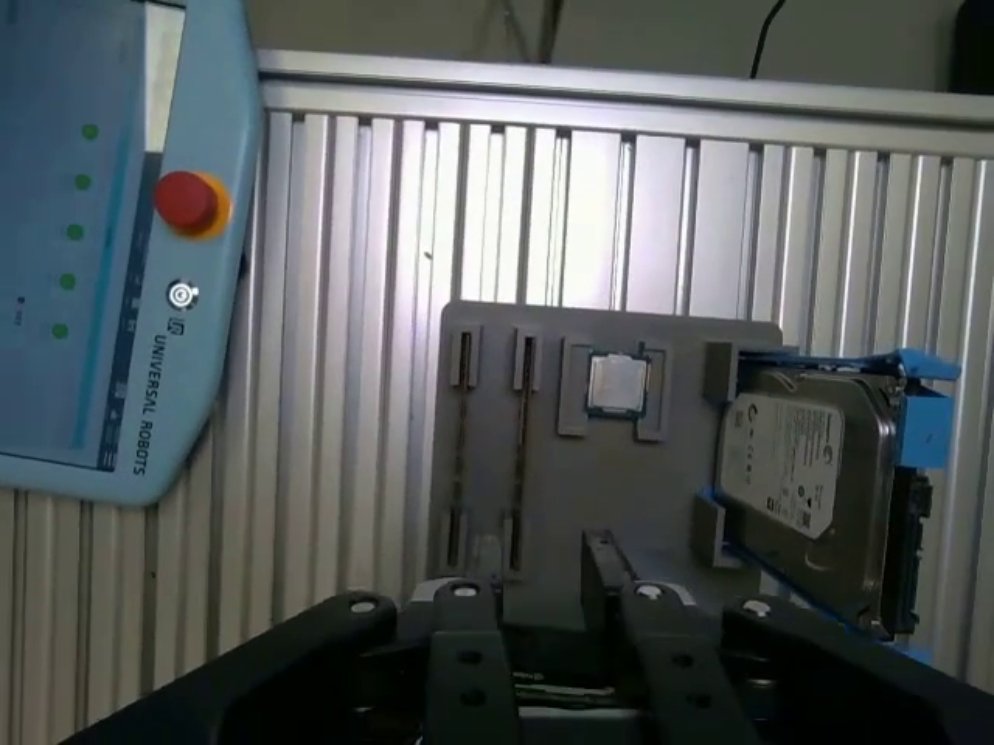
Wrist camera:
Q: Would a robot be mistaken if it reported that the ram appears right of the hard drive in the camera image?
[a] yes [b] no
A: a
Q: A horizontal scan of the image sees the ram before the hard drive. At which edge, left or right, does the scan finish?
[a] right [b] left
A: a
